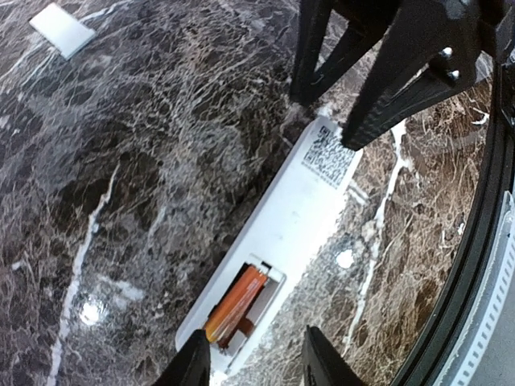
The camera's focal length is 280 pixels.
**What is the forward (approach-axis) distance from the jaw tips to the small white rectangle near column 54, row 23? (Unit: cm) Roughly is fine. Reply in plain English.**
Along the gripper's pointing direction, the small white rectangle near column 54, row 23 lies ahead of the fingertips by 11 centimeters.

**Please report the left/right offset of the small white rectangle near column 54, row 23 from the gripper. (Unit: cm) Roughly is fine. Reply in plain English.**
Laterally, the small white rectangle near column 54, row 23 lies away from the gripper tips by 14 centimeters to the left.

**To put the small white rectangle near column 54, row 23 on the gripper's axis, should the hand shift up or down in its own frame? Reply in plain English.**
In the gripper's own frame, pointing straight at the small white rectangle near column 54, row 23 requires the gripper to move up.

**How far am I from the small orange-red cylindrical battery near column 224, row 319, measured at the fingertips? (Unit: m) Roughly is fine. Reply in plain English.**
The Euclidean distance from the gripper fingertips to the small orange-red cylindrical battery near column 224, row 319 is 0.03 meters.

